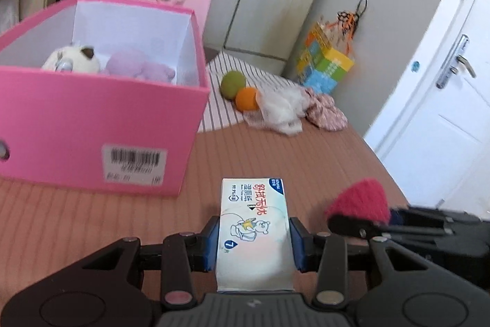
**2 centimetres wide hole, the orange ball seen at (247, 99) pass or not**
no

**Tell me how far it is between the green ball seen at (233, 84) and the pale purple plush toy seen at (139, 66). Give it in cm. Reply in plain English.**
Straight-line distance, the green ball seen at (233, 84) to the pale purple plush toy seen at (139, 66): 14.3 centimetres.

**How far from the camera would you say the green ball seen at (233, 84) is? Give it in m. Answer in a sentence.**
From the viewpoint of this photo, the green ball seen at (233, 84) is 0.379 metres away.

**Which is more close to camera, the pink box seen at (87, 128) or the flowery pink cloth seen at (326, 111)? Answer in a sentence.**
In this photo, of the pink box seen at (87, 128) and the flowery pink cloth seen at (326, 111), the one closer to the camera is the pink box.

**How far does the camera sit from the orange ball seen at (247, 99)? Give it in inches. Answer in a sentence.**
The z-distance from the camera to the orange ball seen at (247, 99) is 13.9 inches.

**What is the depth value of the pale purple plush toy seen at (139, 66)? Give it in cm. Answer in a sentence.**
From the viewpoint of this photo, the pale purple plush toy seen at (139, 66) is 30.9 centimetres away.

